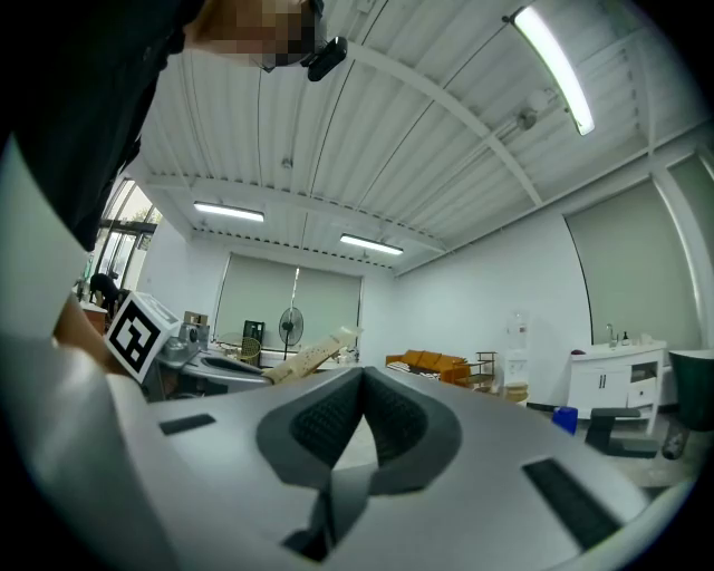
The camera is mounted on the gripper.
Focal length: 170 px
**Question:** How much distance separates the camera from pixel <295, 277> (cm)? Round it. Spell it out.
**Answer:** Four hundred ten centimetres

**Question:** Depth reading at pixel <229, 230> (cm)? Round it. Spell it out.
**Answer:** Three hundred twenty-two centimetres

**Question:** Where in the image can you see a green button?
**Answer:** Can't see any green button

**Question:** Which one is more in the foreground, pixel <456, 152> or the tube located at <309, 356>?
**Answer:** The tube located at <309, 356>

